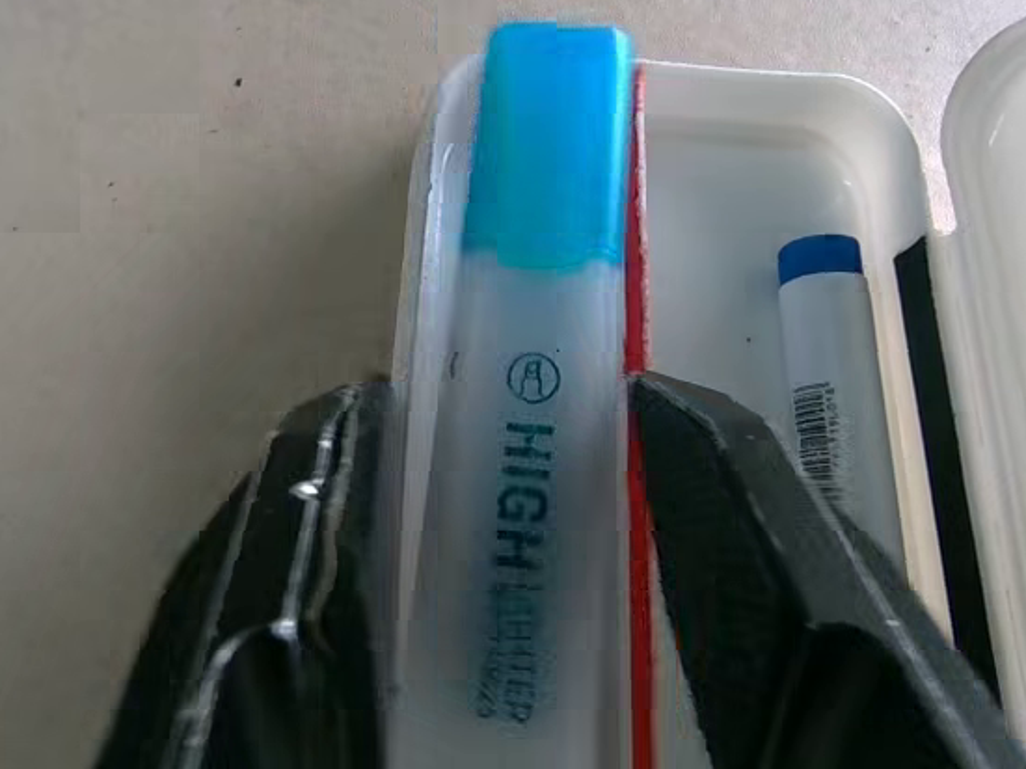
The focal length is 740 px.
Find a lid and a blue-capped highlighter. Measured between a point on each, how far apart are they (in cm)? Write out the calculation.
Lid: at (985, 257), depth ~ 10.6 cm
Blue-capped highlighter: at (505, 674), depth ~ 9.0 cm
Gap across the image ~ 9.0 cm
Depth gap = 10.6 - 9.0 = 1.6 cm
Straight-line distance = sqrt(gap across the image**2 + depth gap**2) = sqrt(9.0**2 + 1.6**2) = 9.1 cm
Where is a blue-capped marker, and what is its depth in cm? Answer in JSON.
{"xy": [833, 364], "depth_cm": 11.3}
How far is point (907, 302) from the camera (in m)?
0.114
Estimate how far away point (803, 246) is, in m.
0.121
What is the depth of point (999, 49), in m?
0.130
